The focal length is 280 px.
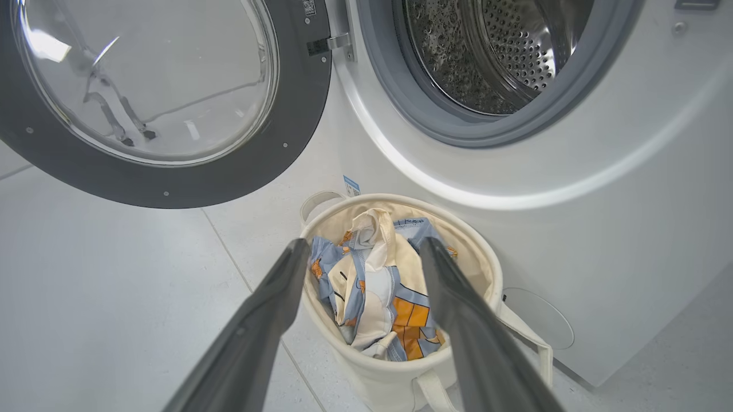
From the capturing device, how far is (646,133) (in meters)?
0.215

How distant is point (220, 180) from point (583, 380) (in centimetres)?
65.0

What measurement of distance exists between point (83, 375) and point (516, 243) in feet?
2.720

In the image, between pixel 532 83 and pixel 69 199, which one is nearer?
pixel 532 83

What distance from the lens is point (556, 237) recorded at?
1.026ft

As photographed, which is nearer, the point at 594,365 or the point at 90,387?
the point at 594,365

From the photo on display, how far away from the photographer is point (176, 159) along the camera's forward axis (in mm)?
428

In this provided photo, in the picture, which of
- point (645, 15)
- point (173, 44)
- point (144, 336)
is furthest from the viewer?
point (144, 336)

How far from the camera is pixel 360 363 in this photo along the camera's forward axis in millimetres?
278

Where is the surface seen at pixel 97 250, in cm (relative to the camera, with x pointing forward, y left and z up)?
(86.9, 84.4, -14.7)

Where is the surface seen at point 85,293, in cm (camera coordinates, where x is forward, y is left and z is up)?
(72.1, 74.0, -23.7)

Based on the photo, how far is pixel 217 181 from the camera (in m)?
0.478

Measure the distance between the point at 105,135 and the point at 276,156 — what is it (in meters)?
0.233

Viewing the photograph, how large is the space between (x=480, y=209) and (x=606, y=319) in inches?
7.40

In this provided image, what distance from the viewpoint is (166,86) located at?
37.5 centimetres

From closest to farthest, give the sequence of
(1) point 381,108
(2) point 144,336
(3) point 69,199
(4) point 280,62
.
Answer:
1. (4) point 280,62
2. (1) point 381,108
3. (2) point 144,336
4. (3) point 69,199

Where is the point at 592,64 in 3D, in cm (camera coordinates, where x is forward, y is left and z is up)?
(22.9, -19.2, 11.7)

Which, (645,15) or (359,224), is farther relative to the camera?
(359,224)

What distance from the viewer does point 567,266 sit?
0.321 m

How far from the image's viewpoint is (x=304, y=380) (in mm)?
475

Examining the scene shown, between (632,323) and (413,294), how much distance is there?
9.32 inches

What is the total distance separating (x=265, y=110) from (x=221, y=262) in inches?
18.89

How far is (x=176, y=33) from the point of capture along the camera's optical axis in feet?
1.138
